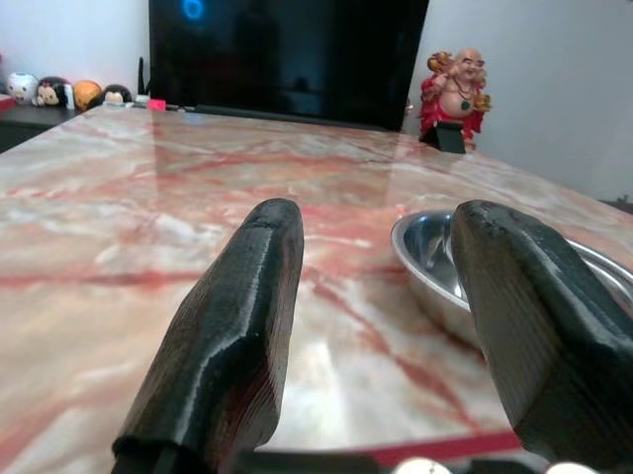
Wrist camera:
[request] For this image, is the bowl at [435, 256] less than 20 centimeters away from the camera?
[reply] no
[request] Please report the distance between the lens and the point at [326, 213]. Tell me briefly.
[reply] Relative to the camera, the point at [326, 213] sits at a depth of 41.7 centimeters.
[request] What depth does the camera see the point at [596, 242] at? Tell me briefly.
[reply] Seen from the camera, the point at [596, 242] lies at a depth of 46.9 centimeters.
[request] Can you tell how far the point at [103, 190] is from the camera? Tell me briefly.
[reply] In this image, the depth of the point at [103, 190] is roughly 40.2 centimeters.
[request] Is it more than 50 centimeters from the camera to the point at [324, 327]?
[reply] no
